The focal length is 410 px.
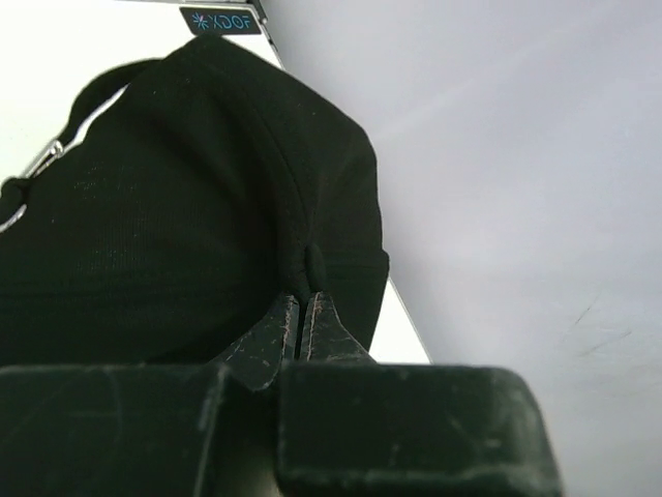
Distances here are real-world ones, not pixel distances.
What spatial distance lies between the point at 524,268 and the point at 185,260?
45.8 cm

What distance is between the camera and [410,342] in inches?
21.91

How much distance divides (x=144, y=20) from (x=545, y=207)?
0.47 m

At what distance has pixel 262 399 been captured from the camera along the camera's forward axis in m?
0.05

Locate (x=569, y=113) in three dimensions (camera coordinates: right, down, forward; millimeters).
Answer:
(253, -142, 412)

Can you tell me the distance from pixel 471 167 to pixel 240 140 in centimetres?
39.9

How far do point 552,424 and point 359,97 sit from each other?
52.1 cm

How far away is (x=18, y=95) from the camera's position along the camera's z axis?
0.31 metres

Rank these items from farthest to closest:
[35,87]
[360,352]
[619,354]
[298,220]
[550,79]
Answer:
1. [619,354]
2. [550,79]
3. [35,87]
4. [298,220]
5. [360,352]

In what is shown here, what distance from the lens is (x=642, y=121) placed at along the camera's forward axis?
1.256ft

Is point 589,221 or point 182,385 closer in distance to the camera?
point 182,385

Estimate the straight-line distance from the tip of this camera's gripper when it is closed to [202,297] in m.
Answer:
0.04

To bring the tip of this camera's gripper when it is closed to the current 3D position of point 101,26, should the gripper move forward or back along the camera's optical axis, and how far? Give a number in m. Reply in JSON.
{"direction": "forward", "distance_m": 0.222}

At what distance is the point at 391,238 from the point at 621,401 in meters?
0.35

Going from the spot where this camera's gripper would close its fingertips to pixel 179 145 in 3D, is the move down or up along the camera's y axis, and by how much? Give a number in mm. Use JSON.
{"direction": "up", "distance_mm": 59}

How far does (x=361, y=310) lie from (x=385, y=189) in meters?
0.41

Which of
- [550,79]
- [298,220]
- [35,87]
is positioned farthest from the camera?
[550,79]

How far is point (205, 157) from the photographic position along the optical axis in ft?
0.51

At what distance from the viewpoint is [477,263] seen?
1.738 ft

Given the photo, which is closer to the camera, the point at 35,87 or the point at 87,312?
the point at 87,312

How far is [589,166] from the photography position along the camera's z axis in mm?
420

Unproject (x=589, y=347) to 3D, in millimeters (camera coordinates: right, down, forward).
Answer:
(325, 116, 491)

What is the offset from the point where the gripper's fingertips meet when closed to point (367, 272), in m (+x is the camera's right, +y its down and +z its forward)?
(0.025, -0.008, 0.027)

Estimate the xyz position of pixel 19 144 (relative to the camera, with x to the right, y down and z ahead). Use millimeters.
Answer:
(-228, -81, 302)

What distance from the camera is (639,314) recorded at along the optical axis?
446 millimetres

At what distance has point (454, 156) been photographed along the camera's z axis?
0.49 metres

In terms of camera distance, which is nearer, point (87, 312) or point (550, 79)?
point (87, 312)
